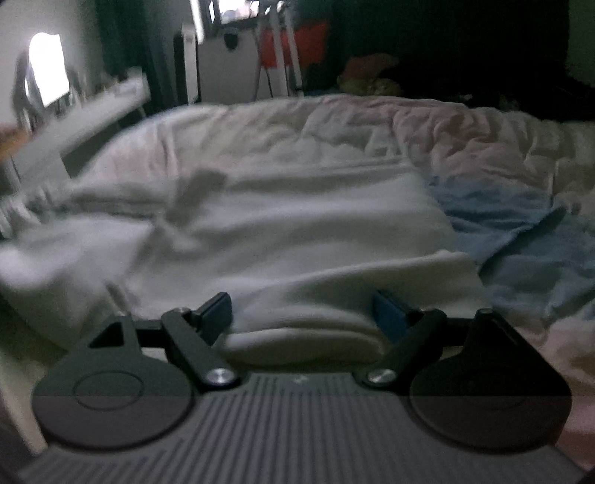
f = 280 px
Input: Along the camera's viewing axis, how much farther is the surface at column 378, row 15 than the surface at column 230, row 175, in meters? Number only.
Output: 0.752
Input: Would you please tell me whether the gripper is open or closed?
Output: It is open.
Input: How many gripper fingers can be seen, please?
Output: Two.
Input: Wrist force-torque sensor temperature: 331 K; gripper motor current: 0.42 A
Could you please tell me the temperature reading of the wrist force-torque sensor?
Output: 331 K.
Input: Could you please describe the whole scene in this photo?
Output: A rumpled white or light grey cloth lies on a bed, just beyond a dark gripper. A pale quilt and some blue fabric are spread around it. The background is dim, with a bright glowing object at the left and something red near the top.
